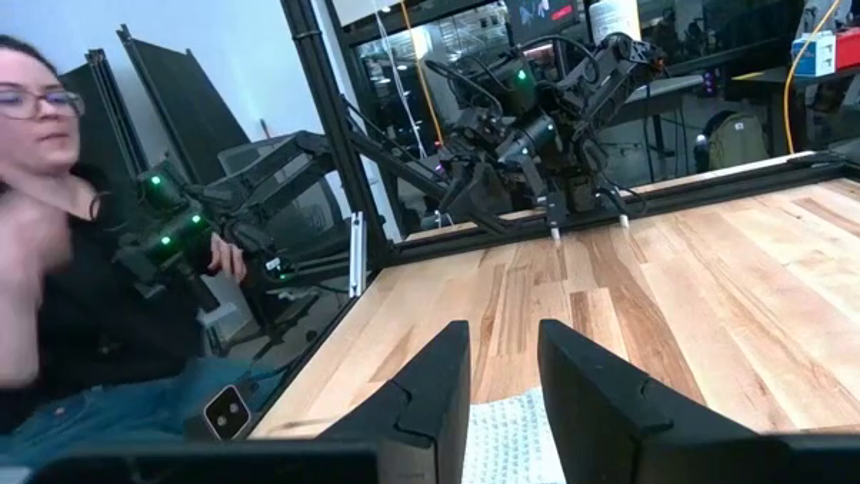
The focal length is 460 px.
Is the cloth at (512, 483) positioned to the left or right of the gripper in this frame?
Looks like right.
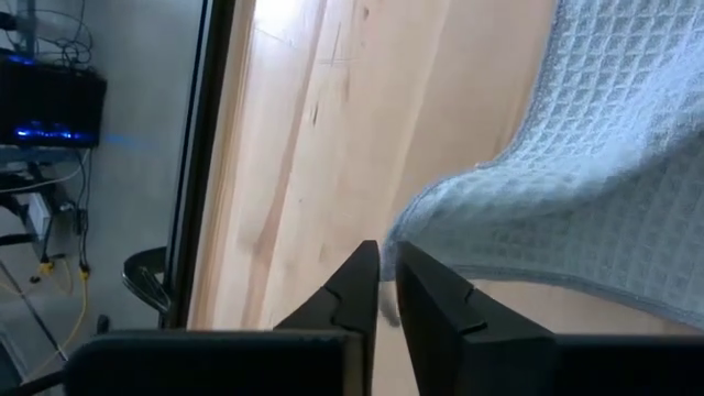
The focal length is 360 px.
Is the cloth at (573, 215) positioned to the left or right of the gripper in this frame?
Looks like right.
